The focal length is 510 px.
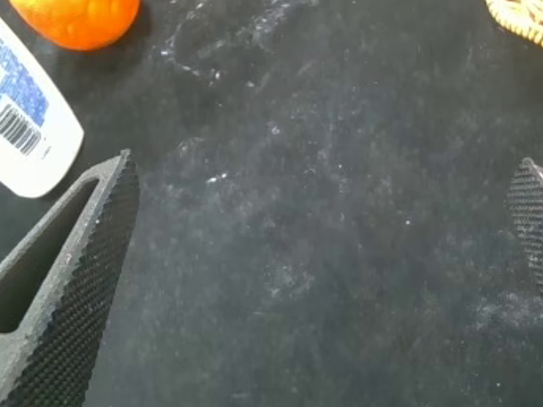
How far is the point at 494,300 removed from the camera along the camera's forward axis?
18.3 centimetres

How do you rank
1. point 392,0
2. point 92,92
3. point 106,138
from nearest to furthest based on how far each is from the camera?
1. point 392,0
2. point 106,138
3. point 92,92

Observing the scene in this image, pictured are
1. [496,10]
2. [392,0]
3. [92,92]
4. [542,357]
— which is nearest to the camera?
[542,357]

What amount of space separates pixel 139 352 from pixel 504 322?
147 millimetres

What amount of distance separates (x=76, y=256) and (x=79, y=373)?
0.021 meters

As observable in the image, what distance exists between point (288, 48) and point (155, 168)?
94 millimetres

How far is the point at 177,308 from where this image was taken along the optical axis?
226mm

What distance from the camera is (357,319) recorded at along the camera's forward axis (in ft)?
0.646

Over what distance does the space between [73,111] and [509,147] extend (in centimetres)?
24.0

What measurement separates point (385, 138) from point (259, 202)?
0.209 feet

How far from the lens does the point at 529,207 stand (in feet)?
0.379

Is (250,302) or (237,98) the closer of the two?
(250,302)

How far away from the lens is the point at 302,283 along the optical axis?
0.211 meters

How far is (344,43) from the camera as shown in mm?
259

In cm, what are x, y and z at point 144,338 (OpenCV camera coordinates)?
(-5.5, 5.9, 22.5)

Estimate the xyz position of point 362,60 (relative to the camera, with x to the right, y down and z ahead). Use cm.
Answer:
(4.5, -7.0, 25.0)

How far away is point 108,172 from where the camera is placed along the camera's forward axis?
117 mm

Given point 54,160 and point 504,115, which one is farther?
point 54,160

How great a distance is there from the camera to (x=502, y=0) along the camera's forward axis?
22.8 cm

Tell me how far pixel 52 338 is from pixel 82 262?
1.6 centimetres

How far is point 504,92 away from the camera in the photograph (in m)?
0.217

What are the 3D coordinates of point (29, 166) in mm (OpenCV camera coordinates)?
(-125, -19, 268)

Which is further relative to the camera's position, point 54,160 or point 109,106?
point 109,106
